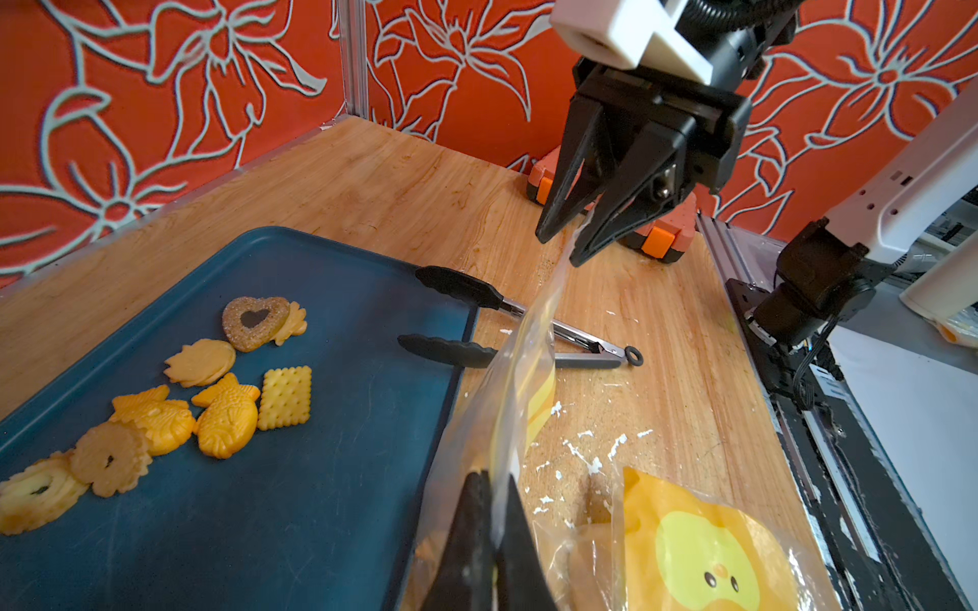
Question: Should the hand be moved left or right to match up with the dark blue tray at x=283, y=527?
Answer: Left!

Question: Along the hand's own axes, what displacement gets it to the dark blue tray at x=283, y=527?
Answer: Left 5.2 in, down 5.2 in, forward 2.7 in.

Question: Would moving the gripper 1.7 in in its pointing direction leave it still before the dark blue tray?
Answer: Yes.

